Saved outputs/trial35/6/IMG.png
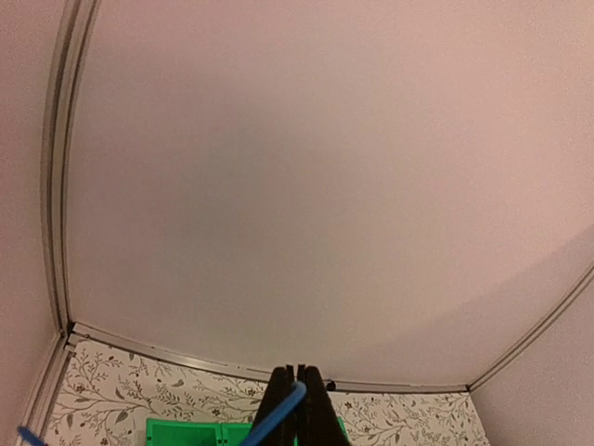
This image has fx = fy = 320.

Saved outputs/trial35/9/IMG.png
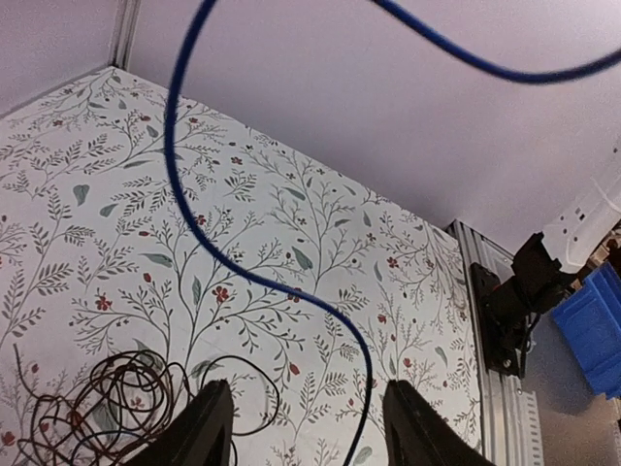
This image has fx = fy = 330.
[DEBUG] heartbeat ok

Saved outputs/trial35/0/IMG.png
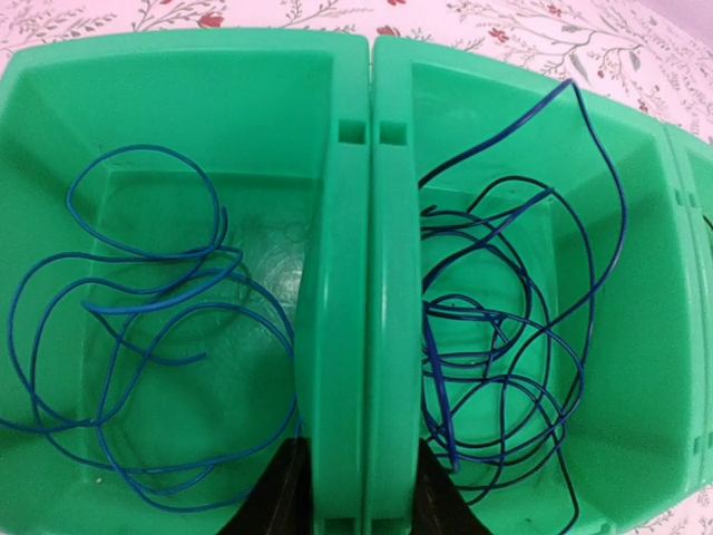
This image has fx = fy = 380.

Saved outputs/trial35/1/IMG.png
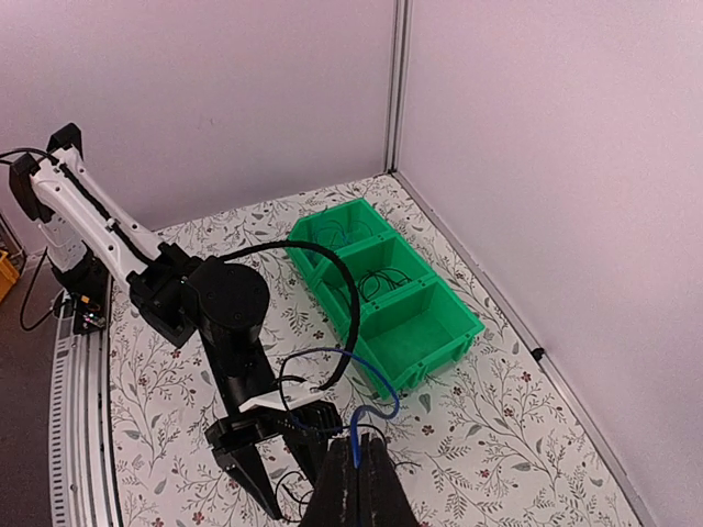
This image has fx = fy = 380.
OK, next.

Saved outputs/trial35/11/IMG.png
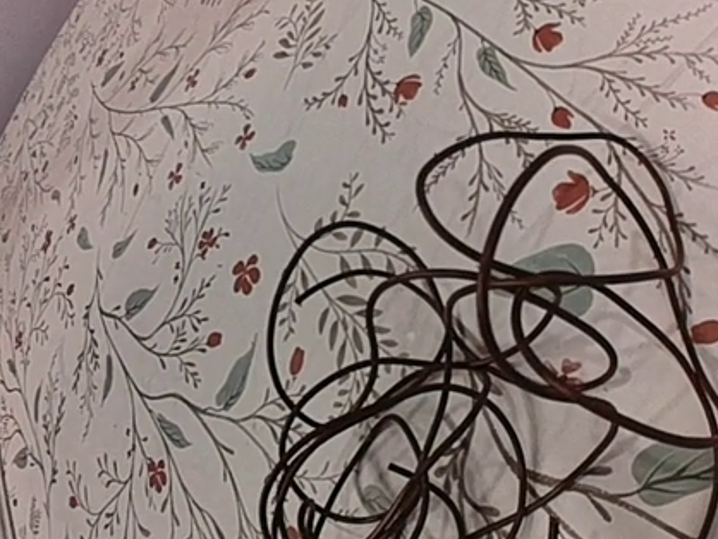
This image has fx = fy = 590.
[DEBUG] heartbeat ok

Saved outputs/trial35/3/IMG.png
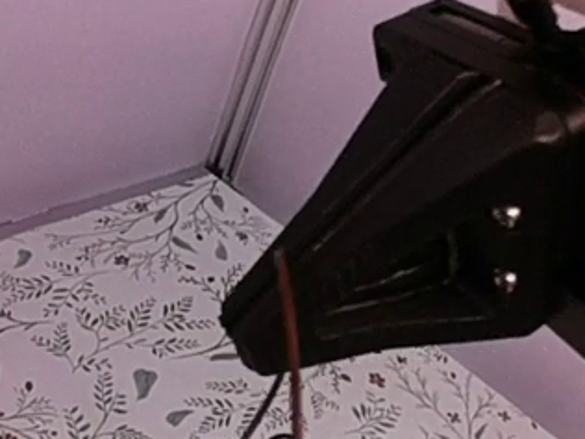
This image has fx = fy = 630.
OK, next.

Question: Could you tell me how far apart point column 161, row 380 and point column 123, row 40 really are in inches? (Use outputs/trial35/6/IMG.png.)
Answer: 22.4 inches.

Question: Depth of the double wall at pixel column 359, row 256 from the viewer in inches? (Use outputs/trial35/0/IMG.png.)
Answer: 3.0 inches.

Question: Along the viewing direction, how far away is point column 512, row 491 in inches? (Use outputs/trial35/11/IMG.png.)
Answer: 5.4 inches.

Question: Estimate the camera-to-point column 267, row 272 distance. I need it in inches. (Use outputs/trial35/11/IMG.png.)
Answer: 8.6 inches.

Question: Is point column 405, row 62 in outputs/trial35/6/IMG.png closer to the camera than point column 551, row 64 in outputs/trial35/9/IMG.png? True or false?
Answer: True.

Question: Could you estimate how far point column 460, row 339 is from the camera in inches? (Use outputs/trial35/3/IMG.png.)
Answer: 5.8 inches.

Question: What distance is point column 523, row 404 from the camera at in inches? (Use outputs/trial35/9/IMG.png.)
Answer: 13.4 inches.

